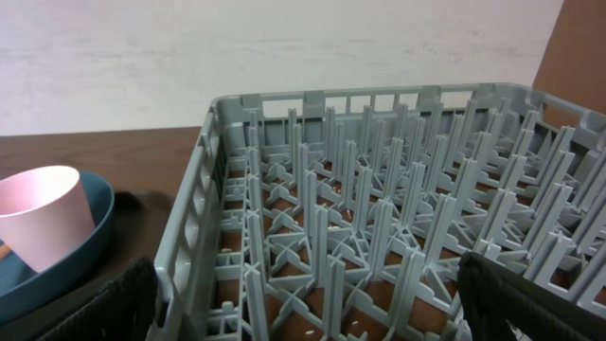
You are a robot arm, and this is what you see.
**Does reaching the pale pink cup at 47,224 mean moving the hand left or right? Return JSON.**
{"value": "left"}

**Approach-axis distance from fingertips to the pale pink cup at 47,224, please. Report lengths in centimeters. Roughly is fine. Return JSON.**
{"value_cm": 14}

